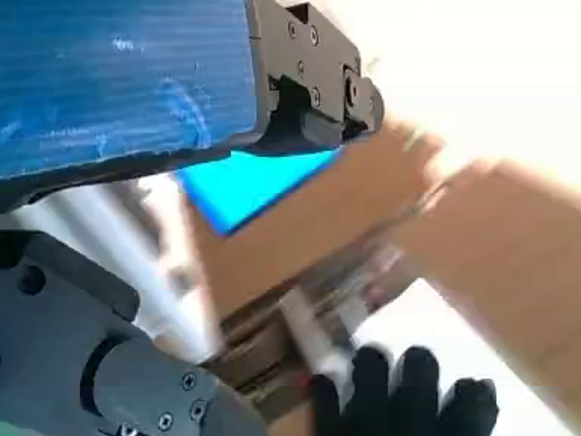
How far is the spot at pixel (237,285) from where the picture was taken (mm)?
3886
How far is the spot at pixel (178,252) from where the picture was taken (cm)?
152.4
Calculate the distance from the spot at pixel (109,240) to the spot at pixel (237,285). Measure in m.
2.782
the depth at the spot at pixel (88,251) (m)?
1.137
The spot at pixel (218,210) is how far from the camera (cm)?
137.4
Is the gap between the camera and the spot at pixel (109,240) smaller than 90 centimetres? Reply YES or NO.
NO
